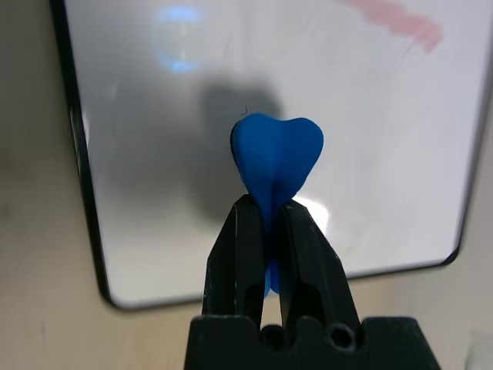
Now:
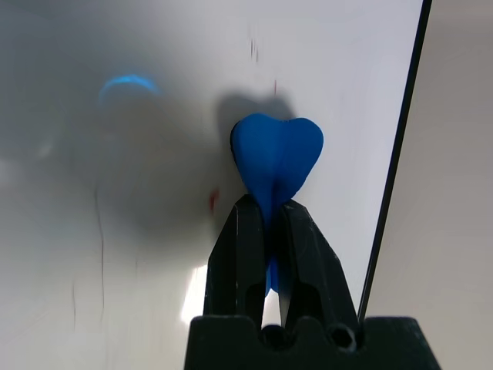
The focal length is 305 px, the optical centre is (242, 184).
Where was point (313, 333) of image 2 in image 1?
on the gripper
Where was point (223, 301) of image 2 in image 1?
on the gripper
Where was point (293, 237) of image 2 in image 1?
on the gripper
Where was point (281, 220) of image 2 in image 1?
on the gripper
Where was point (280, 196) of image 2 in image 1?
on the gripper
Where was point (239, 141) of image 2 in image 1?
on the gripper
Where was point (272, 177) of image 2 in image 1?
moved
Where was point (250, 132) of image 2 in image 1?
moved
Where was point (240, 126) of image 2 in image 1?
on the gripper
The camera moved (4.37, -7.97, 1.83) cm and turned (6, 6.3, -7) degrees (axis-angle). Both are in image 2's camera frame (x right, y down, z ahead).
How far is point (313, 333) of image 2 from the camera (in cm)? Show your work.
Same point in image 1: it moves with the camera, so can't triangulate
Depth ≈ 6.2 cm
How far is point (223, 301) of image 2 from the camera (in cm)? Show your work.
Same point in image 1: it moves with the camera, so can't triangulate
Depth ≈ 7.5 cm
